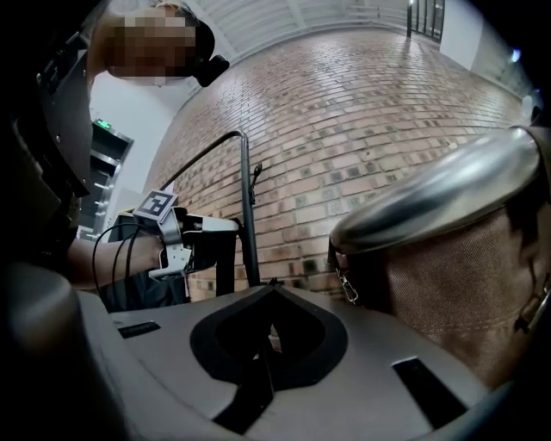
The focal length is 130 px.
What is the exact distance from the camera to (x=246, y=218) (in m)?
0.305

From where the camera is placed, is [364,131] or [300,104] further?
[300,104]

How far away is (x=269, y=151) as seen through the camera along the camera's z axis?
0.649 metres

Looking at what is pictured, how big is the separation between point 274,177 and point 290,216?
0.211 metres

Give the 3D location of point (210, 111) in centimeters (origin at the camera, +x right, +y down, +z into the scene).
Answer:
(-81.0, -134.6, 124.6)

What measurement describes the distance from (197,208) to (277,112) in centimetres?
83.1

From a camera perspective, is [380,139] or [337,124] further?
[337,124]

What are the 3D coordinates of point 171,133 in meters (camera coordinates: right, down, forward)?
(-2.024, -1.668, 1.862)

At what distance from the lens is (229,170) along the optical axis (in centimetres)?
73.8

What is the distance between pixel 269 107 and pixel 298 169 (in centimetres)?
64.8

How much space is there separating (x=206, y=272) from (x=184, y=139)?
5.608 feet

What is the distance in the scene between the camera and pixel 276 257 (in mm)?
496

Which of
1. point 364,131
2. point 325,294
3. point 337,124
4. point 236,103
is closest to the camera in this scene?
point 325,294

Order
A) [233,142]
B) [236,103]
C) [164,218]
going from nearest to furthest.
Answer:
[164,218], [233,142], [236,103]

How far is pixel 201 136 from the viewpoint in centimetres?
109.7

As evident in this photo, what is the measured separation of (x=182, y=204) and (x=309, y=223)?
0.968 meters

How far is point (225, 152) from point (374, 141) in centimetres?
86.6

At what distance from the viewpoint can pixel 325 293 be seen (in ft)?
1.295

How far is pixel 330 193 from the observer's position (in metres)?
0.472

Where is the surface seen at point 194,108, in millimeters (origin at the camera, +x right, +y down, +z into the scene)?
(-1497, -2034, 1727)

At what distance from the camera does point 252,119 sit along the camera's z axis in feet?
2.628

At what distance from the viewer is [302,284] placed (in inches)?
17.05

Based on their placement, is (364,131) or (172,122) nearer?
(364,131)
